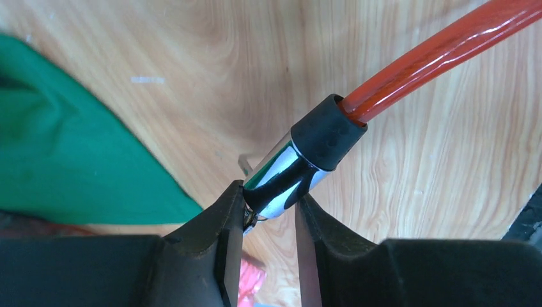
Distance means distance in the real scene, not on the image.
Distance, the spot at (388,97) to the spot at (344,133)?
0.8 inches

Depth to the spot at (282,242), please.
10.4 inches

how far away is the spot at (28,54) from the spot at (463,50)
8.5 inches

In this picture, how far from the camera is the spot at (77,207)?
11.8 inches

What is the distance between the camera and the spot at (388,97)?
3.8 inches

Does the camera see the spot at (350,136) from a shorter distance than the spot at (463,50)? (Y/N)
N

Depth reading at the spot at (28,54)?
6.3 inches

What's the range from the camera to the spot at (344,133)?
4.1 inches

